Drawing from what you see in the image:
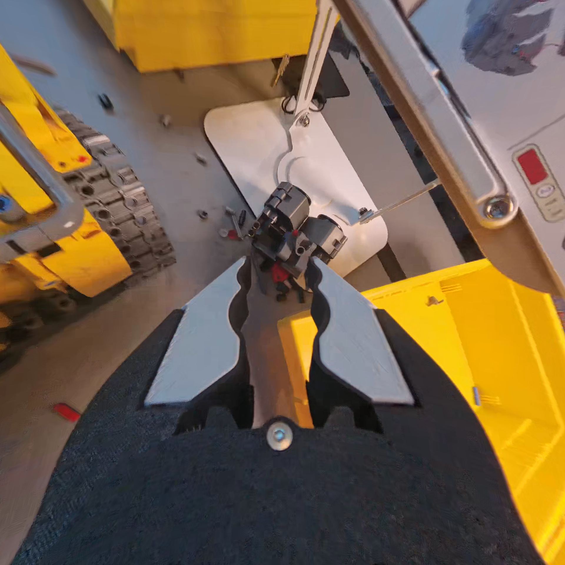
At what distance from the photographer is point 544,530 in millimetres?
179

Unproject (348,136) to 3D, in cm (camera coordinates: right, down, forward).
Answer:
(9.3, -20.6, 33.5)

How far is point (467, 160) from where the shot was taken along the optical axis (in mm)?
115

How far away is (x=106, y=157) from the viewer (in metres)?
0.130

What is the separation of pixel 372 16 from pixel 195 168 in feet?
0.574

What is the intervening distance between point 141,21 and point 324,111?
22.0cm

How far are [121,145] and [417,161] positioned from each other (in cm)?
193.5

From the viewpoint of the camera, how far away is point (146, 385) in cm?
6.6

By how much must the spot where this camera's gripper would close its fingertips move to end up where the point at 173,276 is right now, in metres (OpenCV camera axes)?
(-0.093, 0.010, 0.049)

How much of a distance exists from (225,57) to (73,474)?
1.190 ft

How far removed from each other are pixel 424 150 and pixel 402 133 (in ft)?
5.901

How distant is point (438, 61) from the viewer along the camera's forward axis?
0.365 feet

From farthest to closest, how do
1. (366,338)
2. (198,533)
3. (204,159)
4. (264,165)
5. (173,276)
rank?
1. (264,165)
2. (204,159)
3. (173,276)
4. (366,338)
5. (198,533)

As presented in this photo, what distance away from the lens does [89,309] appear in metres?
0.173

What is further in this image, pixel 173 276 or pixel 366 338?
pixel 173 276

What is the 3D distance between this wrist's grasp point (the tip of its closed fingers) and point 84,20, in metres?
0.298

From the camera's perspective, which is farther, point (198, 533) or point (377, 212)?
point (377, 212)

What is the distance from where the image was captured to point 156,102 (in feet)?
0.751

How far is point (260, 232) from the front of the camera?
22.3 centimetres

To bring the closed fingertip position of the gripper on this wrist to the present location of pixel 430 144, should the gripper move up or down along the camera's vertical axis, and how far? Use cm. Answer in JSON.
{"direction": "up", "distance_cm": 6.0}

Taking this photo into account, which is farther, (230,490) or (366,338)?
(366,338)

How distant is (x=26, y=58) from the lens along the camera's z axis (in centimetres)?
19.1

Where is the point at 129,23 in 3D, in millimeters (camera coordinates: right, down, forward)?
(-120, -202, 185)

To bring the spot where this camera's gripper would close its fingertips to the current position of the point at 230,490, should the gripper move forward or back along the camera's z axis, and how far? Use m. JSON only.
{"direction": "back", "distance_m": 0.109}

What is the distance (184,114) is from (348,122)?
22.8 cm

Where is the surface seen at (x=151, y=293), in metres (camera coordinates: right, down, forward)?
(-0.106, 0.009, 0.192)

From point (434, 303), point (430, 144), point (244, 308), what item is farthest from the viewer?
point (434, 303)
